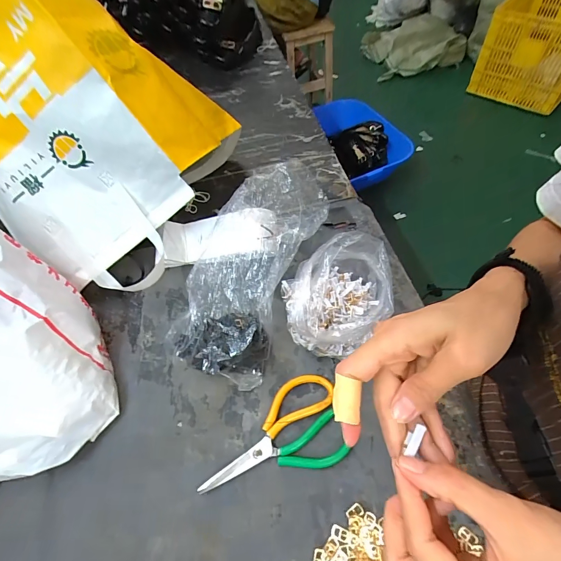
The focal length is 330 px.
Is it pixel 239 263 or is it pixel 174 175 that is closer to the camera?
pixel 239 263

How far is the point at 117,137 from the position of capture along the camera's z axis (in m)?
0.468

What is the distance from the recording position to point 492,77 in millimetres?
1821

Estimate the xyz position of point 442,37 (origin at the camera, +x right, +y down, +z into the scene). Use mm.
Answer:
(1039, -1559, 2144)

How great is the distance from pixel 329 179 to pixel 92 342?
1.564 feet

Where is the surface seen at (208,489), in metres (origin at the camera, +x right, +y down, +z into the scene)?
(-0.084, 0.245, 0.392)

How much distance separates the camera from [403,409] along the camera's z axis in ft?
0.685

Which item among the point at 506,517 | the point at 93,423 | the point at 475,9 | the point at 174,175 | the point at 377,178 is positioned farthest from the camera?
the point at 475,9

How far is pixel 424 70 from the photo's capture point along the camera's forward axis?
6.700ft

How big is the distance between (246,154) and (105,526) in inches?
25.53

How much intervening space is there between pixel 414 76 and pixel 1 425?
7.981ft

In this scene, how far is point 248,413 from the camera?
1.436 feet

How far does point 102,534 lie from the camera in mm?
385

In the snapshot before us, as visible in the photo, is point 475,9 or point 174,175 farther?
point 475,9

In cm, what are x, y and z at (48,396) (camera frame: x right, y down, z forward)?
(-27.3, 13.7, 39.3)

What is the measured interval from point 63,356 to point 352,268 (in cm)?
39.6

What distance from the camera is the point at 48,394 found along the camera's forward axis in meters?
0.393

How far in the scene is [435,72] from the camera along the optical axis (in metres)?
2.034

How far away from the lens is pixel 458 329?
198mm

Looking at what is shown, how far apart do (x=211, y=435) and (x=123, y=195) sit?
1.205 ft

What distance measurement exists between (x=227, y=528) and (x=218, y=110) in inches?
23.99

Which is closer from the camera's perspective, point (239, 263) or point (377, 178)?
point (239, 263)

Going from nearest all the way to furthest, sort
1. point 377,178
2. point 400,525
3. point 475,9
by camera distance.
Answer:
point 400,525 → point 377,178 → point 475,9
